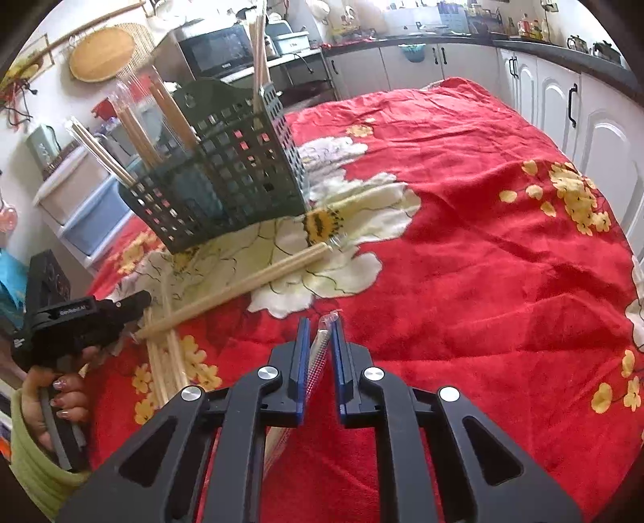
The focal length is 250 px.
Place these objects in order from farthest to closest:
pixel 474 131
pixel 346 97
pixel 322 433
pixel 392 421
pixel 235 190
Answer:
pixel 346 97
pixel 474 131
pixel 235 190
pixel 322 433
pixel 392 421

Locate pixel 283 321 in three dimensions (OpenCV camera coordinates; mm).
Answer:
(-23, 36, 153)

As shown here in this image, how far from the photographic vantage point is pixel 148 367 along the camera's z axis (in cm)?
16.0

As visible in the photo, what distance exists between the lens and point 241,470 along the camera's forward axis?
38mm

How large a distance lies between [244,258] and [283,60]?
57.74 inches

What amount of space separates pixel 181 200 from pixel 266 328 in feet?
0.483

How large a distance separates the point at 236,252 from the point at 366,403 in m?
0.173

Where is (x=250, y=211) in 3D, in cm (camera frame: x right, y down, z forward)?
(-6.2, -4.8, 21.4)

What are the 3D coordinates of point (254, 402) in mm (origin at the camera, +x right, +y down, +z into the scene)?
(-19, 39, 61)

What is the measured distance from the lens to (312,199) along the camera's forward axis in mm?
233

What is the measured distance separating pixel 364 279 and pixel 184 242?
193mm

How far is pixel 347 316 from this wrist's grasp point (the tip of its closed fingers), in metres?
0.021

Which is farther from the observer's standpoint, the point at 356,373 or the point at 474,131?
the point at 474,131

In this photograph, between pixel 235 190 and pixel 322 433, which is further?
pixel 235 190

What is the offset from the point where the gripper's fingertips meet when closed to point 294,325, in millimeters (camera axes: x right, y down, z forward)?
(-16, 1, 20)

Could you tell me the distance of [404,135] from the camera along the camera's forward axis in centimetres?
26.0

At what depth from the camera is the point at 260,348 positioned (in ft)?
0.475

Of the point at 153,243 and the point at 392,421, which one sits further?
the point at 153,243

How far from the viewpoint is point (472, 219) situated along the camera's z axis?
154 mm

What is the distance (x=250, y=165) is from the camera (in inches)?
7.13

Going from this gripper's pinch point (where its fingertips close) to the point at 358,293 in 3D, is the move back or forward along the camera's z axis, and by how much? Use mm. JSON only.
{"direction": "forward", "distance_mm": 21}

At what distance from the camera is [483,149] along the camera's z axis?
0.198m

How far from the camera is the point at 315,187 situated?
24.5 centimetres

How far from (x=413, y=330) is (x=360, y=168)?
0.176m

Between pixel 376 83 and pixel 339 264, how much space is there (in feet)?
6.005

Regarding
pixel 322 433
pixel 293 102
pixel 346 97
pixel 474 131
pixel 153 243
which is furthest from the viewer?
pixel 346 97

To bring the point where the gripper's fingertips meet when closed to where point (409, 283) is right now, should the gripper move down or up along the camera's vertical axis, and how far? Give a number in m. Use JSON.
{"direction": "up", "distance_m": 0.025}
